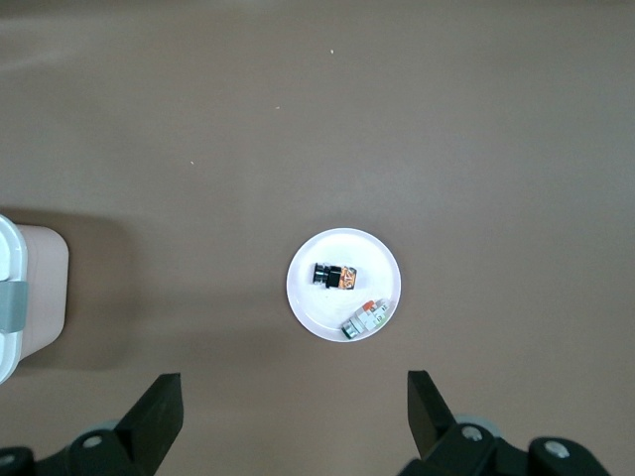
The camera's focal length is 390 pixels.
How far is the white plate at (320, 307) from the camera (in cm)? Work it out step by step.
Physical span ~ 18.3 cm
Edge pixels: (343, 228), (343, 341)
Span in pixels = 341 - 228 = 113 px
Distance = focal length * physical span / span in pixels = 390 * 18.3 / 113 = 63.2 cm
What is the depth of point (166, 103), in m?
0.63
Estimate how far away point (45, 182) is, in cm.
63.0
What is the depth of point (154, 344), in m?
0.64
